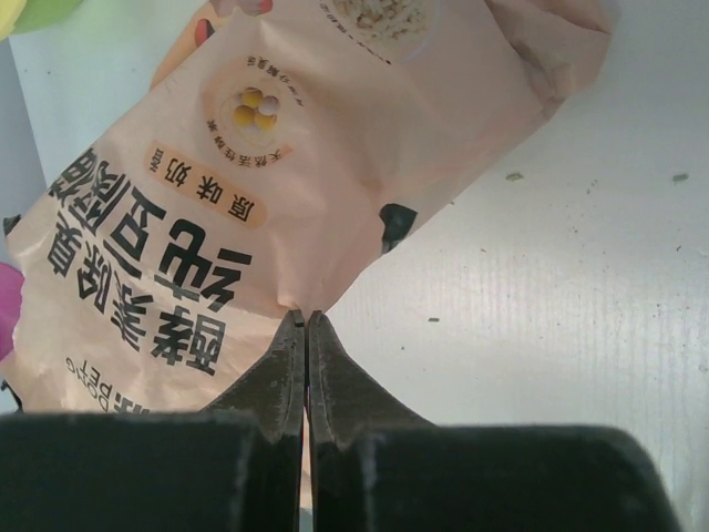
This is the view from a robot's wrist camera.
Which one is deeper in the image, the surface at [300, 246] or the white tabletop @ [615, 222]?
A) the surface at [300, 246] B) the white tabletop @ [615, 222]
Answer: B
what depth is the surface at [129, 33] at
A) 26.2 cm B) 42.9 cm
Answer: B
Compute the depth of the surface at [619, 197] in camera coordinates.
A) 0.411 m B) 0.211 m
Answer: B
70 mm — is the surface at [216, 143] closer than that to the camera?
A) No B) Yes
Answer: A
